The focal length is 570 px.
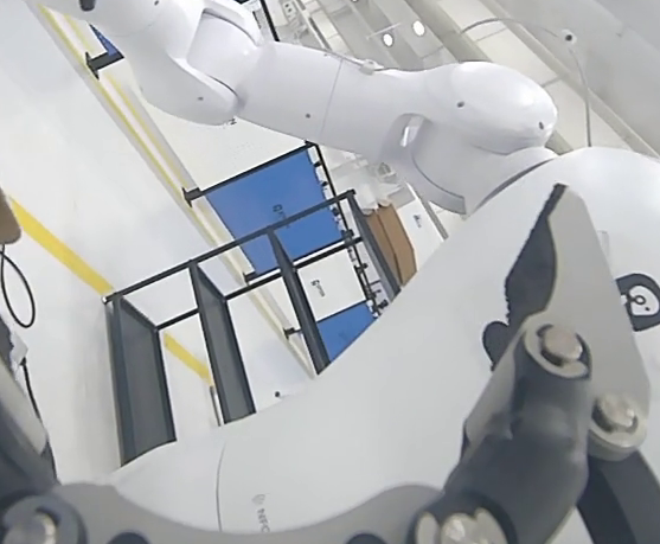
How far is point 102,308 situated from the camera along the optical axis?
7.176 ft

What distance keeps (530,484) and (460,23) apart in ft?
19.563

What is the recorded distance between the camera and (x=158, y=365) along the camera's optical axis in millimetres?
2347

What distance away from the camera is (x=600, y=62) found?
4.762m

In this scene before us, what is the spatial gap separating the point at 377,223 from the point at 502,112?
161.2 cm

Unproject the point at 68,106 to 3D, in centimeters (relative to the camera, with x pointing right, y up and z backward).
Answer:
(-129.8, 80.4, -259.9)

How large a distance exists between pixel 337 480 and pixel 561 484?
0.385 meters

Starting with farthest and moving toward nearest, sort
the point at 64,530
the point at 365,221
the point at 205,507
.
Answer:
the point at 365,221 > the point at 205,507 > the point at 64,530

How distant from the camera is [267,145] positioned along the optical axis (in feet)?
12.980

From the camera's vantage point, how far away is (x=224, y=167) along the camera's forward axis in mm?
3980

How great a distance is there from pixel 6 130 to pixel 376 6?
469.7 centimetres

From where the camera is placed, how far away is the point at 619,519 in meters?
0.083

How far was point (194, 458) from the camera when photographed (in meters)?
0.507

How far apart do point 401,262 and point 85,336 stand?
1.134 m

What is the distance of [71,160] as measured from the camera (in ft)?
7.873

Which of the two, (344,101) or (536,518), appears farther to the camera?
(344,101)

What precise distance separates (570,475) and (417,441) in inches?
13.44

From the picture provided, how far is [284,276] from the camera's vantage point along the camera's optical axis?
2.084 metres

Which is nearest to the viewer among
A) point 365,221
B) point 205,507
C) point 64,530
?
point 64,530

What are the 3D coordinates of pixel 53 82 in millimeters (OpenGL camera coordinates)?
(-1350, 909, -2533)

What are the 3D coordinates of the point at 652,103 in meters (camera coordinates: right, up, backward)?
(2.551, 1.320, -4.574)
